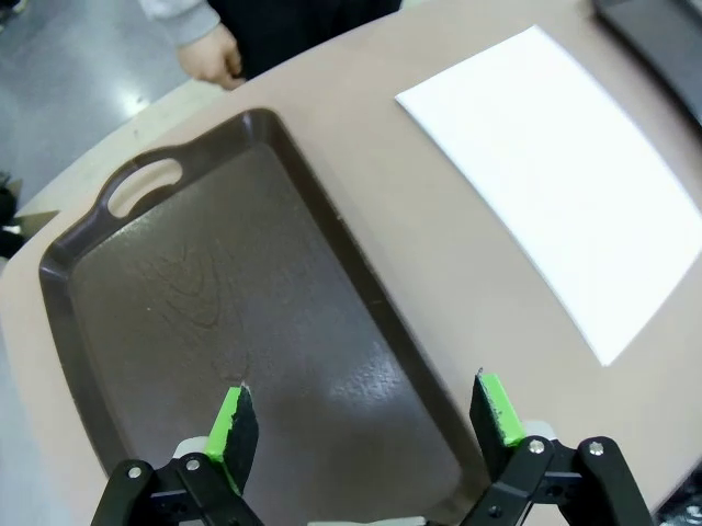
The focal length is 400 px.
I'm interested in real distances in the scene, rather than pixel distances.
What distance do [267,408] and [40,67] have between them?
2633 mm

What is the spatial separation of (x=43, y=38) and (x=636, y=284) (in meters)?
3.128

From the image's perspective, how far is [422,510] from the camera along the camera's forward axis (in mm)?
265

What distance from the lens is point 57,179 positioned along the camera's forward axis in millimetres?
1427

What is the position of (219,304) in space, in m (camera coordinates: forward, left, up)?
(0.314, 0.106, -0.033)

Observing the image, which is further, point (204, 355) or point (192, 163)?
point (192, 163)

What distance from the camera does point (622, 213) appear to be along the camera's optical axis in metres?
0.315

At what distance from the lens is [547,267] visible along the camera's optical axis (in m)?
0.308

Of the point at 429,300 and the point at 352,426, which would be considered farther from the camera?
the point at 429,300

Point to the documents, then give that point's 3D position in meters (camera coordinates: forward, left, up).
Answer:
[558, 174], at (0.327, -0.197, 0.083)

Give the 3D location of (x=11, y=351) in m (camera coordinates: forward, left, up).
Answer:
(0.321, 0.380, -0.099)

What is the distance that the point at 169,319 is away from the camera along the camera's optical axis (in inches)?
12.34

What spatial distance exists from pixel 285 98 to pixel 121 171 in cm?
17.5

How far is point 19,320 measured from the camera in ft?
1.080

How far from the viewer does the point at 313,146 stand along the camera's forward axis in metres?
0.347

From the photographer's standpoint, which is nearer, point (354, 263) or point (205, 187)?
point (354, 263)

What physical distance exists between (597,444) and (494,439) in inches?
1.25

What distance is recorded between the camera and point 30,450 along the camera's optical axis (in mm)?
294
